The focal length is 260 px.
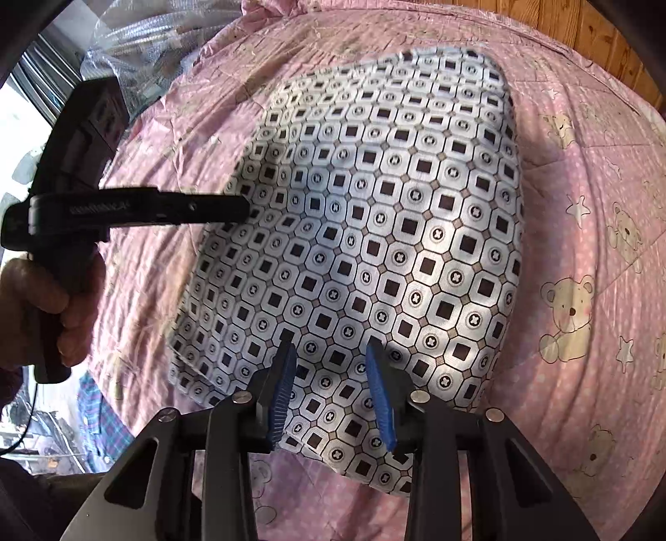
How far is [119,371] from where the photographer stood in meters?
0.172

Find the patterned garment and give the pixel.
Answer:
(375,233)

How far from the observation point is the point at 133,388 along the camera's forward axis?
0.556 ft

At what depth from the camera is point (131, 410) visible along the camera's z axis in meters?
0.162

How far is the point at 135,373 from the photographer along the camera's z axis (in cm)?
17.5
